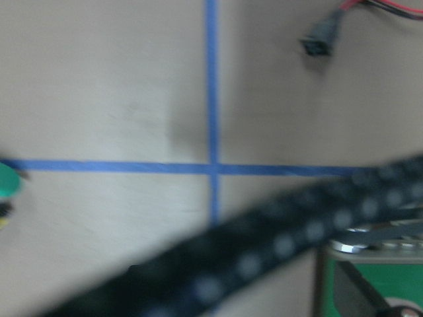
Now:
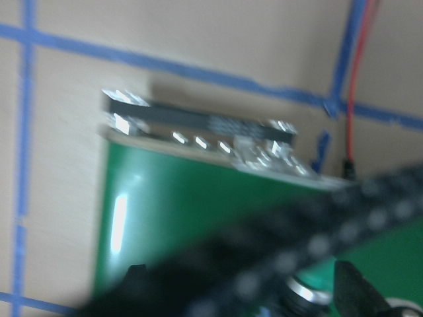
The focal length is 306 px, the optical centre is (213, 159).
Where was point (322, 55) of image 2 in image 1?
out of view
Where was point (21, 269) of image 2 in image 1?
out of view
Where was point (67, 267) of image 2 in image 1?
out of view
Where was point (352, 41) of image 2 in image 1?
out of view
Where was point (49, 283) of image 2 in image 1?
out of view
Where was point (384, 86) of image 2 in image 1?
out of view
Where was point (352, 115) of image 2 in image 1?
out of view
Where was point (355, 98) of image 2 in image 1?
out of view
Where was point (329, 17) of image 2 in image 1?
out of view
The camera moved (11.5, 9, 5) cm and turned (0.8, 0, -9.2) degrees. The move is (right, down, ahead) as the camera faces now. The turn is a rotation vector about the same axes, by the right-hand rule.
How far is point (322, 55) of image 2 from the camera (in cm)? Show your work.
Match in image 1: out of view, so can't triangulate
Depth: about 23.3 cm
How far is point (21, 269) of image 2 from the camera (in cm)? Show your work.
Match in image 1: out of view, so can't triangulate
Depth: about 28.5 cm
